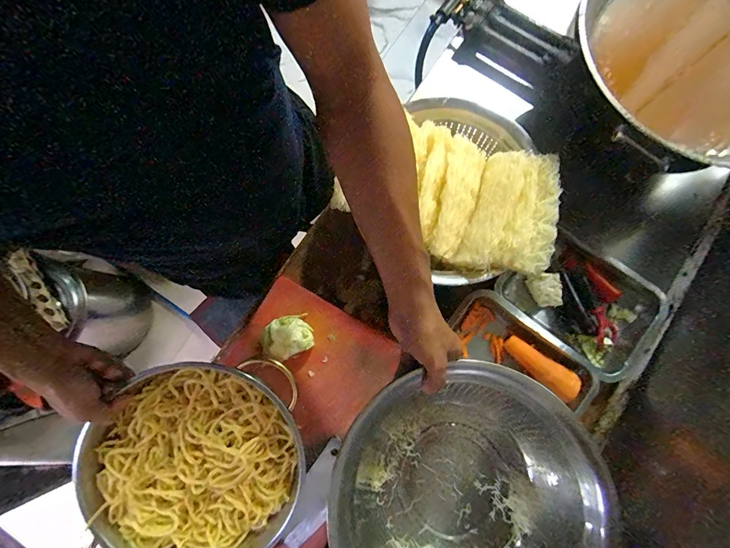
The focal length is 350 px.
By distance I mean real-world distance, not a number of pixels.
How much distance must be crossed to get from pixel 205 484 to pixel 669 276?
0.927 metres

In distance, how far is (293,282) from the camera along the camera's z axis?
632 mm

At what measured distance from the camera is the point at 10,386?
1405 mm

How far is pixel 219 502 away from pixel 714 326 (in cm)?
92.0

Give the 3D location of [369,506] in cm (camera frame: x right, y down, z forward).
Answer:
(0.6, 32.0, 47.3)

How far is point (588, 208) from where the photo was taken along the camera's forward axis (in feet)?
2.618

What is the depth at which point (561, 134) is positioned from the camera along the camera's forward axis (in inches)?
29.85

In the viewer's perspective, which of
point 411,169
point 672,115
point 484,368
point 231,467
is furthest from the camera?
point 672,115

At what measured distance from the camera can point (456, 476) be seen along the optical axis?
1.615ft

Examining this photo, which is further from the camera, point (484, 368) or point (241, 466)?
point (241, 466)

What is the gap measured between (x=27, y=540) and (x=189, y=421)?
1866mm

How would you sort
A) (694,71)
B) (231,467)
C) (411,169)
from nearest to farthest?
(411,169), (231,467), (694,71)

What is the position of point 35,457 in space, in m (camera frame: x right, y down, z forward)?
(-1.450, 0.809, 1.552)

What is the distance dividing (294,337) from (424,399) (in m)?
0.233

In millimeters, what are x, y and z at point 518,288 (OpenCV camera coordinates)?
(291, 27, 651)

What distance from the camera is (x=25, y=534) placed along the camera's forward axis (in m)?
1.553

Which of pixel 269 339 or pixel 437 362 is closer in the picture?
pixel 437 362

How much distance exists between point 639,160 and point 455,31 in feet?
1.479

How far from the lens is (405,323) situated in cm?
40.8

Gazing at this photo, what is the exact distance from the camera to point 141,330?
1.479 m

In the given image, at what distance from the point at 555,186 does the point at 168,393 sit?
2.159ft

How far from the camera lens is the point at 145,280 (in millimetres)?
1481

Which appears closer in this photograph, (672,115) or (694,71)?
(694,71)
